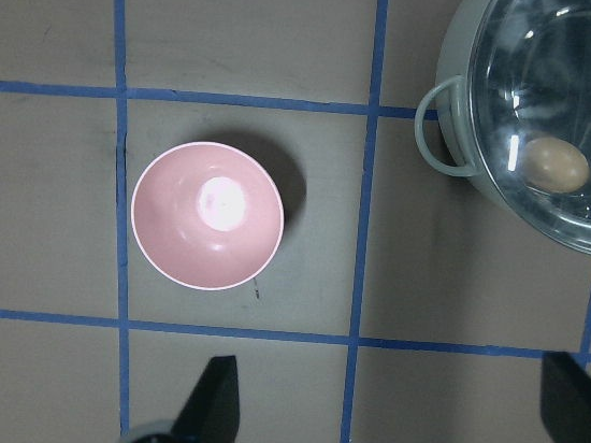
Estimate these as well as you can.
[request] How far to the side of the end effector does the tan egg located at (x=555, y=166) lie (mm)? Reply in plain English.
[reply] Laterally, the tan egg located at (x=555, y=166) lies away from the gripper tips by 157 millimetres right.
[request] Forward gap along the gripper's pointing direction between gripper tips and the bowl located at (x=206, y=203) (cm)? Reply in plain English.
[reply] The forward offset of the bowl located at (x=206, y=203) from the gripper's fingertips along the tool axis is 32.5 centimetres.
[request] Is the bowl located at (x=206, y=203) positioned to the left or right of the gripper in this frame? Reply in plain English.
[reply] The side of the gripper that the bowl located at (x=206, y=203) is on is the left.
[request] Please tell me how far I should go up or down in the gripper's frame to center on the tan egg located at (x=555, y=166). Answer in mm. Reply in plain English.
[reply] For the arm to point straight at the tan egg located at (x=555, y=166), its up/down shift in the end effector's frame is 48 millimetres up.
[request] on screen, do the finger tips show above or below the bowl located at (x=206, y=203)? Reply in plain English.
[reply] The finger tips appear below the bowl located at (x=206, y=203) in the picture.
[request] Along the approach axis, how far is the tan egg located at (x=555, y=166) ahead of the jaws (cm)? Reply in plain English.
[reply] Moving straight along its axis, the tool tip reaches the level of the tan egg located at (x=555, y=166) after 25.0 centimetres.
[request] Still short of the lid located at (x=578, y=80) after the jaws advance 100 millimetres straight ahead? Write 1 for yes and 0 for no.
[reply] 1
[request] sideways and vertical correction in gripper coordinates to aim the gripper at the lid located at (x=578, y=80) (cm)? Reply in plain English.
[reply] To line the gripper up with the lid located at (x=578, y=80) in its own frame, it should move 17.9 centimetres right and 11.9 centimetres up.
